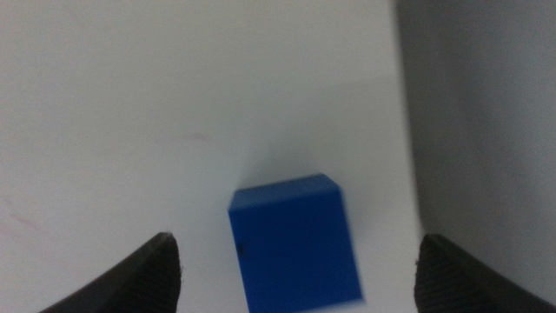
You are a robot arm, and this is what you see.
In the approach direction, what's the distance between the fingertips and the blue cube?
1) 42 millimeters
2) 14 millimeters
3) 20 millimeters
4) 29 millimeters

1

